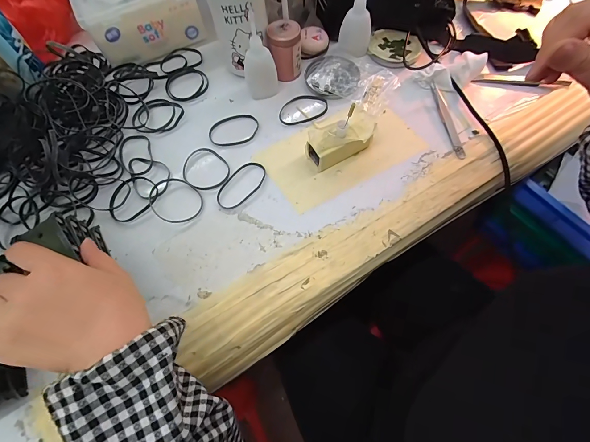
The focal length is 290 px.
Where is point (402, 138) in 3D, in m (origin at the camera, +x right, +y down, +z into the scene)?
(0.142, -0.109, 0.387)

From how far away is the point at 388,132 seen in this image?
38.9cm

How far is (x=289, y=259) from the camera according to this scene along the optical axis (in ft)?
1.060

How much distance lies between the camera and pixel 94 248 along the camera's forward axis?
0.275m

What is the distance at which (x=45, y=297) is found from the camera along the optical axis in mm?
202

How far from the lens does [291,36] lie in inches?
15.14

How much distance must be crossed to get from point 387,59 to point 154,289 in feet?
1.486

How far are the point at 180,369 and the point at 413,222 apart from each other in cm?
27.7

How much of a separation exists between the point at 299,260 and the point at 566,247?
18.14 inches

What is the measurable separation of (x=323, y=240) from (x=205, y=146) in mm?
204

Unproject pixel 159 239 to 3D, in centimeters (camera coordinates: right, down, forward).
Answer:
(-15.7, 2.1, 34.0)

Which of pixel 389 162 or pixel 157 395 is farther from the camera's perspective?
pixel 389 162

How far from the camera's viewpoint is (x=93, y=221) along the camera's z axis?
35.4cm

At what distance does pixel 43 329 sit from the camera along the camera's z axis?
197 millimetres

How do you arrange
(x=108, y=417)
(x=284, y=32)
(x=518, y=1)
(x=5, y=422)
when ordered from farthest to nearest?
(x=518, y=1), (x=284, y=32), (x=5, y=422), (x=108, y=417)

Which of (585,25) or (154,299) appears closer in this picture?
(585,25)

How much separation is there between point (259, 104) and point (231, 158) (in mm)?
102

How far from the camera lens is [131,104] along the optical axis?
426 mm

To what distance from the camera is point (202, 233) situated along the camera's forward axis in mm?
341

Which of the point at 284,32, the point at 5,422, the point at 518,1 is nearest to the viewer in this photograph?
the point at 5,422

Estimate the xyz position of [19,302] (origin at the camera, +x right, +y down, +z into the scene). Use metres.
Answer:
(-0.187, 0.055, 0.198)

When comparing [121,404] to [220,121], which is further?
[220,121]

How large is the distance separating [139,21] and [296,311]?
1.473ft
